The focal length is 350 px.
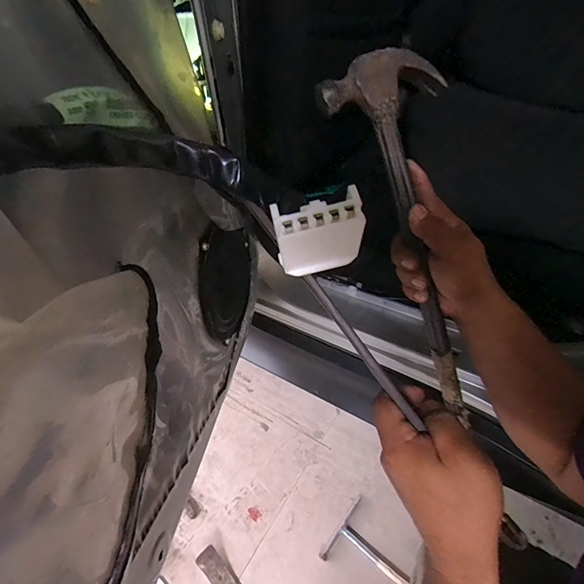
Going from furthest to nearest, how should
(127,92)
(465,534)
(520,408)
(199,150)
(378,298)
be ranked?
(378,298) > (520,408) > (465,534) > (127,92) > (199,150)

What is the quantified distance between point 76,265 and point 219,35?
0.294m

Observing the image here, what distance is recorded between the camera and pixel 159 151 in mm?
150

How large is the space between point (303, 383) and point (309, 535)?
370mm

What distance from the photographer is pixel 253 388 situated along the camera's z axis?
41.07 inches

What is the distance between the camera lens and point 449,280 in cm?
34.8

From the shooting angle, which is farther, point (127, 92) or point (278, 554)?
point (278, 554)

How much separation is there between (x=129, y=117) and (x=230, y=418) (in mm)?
895

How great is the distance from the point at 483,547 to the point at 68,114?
357 mm

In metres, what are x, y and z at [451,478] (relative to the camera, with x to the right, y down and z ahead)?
(0.112, 0.131, 0.246)

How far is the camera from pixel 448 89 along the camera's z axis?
336mm

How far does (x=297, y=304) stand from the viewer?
0.635 meters

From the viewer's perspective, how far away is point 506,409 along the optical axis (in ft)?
1.297

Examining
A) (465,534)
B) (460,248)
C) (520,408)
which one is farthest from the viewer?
(520,408)

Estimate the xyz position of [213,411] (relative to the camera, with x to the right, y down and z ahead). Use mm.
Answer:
(-92, 140, 411)

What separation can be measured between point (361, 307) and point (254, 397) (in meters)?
0.533

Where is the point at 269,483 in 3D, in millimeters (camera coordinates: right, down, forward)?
(-54, 461, 843)

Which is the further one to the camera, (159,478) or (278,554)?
(278,554)

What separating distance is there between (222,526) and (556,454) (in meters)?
0.688

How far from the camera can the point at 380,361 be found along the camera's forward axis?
1.871 feet

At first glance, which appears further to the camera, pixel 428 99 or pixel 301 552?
pixel 301 552

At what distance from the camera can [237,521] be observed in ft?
2.575

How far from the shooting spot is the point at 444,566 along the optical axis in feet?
0.802
